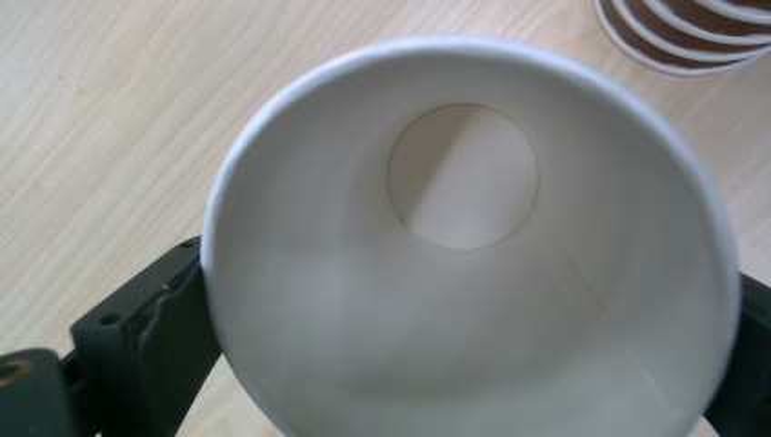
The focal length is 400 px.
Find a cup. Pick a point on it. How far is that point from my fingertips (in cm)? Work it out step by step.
Where the fingertips would meet: pixel (419, 245), depth ~ 11.4 cm
Cup: pixel (470, 263), depth ~ 13.6 cm
Forward = object depth - fingertip depth = 13.6 - 11.4 = 2.2 cm
Right of the fingertips ~ 1.9 cm
Down from the fingertips ~ 0.8 cm
Distance = sqrt(forward**2 + right**2 + down**2) = sqrt(2.2**2 + 1.9**2 + 0.8**2) = 3.0 cm
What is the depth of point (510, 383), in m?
0.088
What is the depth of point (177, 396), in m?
0.066
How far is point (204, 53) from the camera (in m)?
0.190
